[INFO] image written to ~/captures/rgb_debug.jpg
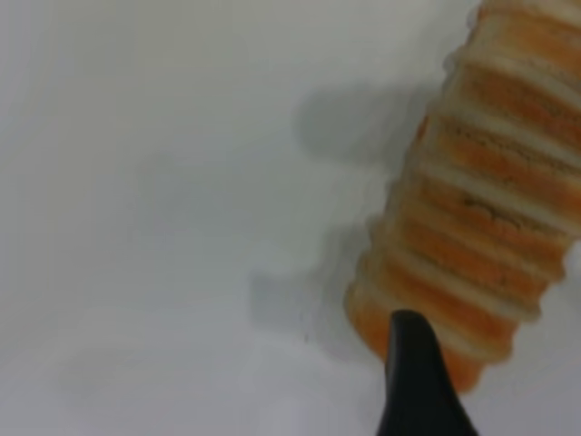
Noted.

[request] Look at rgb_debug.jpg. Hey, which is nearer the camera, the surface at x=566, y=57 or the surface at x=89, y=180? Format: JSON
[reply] {"result": "surface at x=566, y=57"}
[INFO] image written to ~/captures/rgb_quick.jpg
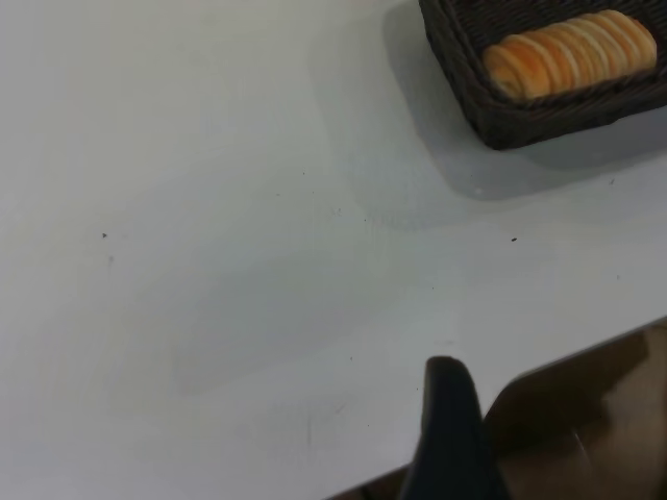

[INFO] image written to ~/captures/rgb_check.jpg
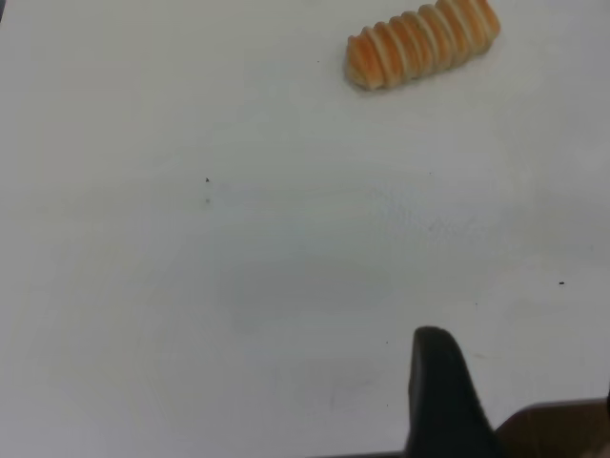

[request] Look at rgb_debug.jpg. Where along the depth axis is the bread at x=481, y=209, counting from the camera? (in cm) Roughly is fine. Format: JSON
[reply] {"result_cm": 18}
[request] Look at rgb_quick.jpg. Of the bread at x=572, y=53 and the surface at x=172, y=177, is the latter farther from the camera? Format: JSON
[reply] {"result": true}
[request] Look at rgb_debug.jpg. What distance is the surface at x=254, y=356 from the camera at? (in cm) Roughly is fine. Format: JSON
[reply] {"result_cm": 25}
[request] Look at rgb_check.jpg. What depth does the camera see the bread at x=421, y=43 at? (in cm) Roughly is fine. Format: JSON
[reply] {"result_cm": 52}
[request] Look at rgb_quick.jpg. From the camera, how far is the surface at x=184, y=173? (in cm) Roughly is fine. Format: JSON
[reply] {"result_cm": 49}
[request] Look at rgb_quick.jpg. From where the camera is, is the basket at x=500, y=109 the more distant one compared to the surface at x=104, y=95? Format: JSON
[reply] {"result": false}
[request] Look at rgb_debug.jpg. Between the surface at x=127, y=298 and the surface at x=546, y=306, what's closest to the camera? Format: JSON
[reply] {"result": "surface at x=546, y=306"}
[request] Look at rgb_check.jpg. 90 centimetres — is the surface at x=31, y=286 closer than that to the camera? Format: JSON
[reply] {"result": true}
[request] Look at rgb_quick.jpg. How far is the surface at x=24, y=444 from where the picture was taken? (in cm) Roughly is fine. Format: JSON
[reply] {"result_cm": 42}
